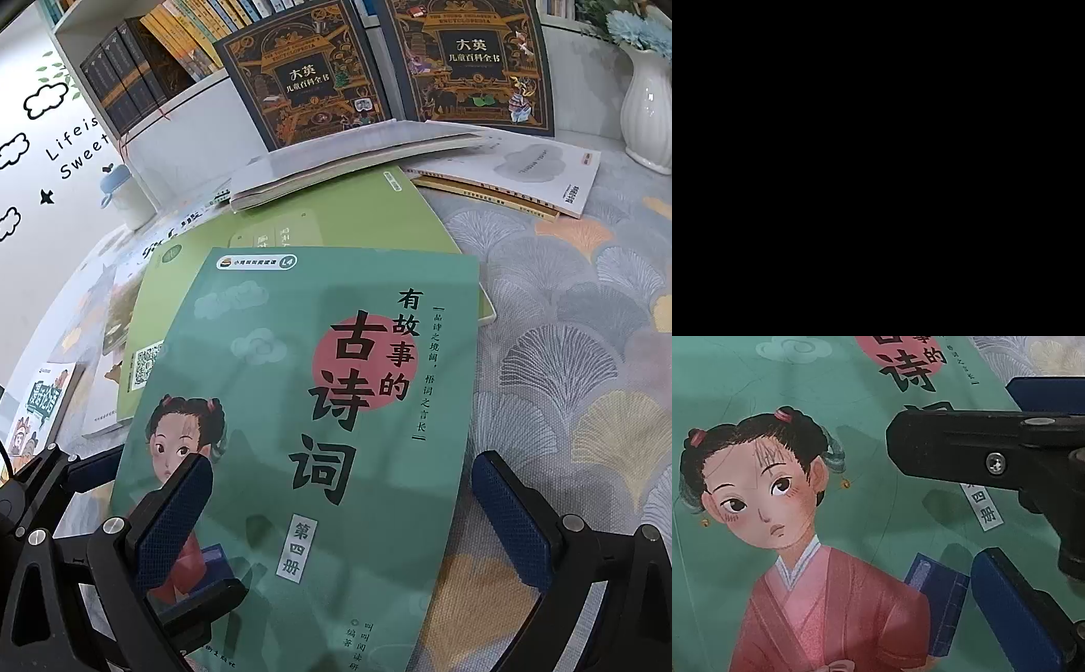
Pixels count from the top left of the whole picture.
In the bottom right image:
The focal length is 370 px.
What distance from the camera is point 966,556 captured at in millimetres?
126

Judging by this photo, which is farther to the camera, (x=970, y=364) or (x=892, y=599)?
(x=970, y=364)

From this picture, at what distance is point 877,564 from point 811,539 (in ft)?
0.072

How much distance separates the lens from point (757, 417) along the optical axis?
0.393 ft

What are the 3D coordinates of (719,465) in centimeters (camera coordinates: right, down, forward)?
(-4.9, -1.1, 10.7)

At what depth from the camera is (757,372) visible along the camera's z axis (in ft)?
0.418

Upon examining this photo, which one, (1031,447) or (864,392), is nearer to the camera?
(1031,447)

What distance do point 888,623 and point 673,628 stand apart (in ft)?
0.199

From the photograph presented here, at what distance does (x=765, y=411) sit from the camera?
12.2cm

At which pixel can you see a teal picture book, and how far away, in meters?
(790, 378), 0.132 meters

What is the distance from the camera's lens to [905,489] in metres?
0.130

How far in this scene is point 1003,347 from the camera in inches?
7.92

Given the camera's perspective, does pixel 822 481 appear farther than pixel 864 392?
No

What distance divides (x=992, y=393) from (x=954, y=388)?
2.2 centimetres

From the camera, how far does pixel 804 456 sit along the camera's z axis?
0.397ft

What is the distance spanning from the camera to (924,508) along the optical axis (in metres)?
0.129

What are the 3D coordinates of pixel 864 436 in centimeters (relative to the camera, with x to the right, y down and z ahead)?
(-0.5, -2.4, 13.3)
